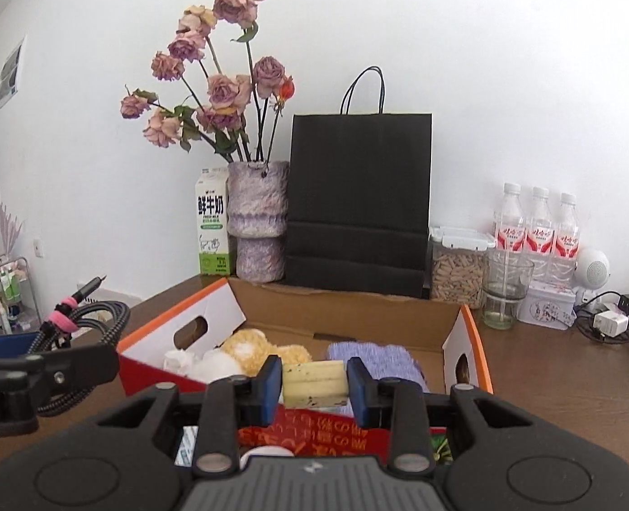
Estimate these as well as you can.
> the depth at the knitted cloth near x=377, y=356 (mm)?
322
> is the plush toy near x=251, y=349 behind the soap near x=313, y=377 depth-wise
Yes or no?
yes
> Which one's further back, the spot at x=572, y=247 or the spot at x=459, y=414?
spot at x=572, y=247
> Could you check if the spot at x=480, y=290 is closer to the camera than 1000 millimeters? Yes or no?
yes
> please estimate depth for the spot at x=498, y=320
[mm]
467
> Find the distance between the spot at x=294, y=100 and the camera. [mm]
666
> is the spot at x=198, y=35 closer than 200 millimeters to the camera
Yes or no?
no
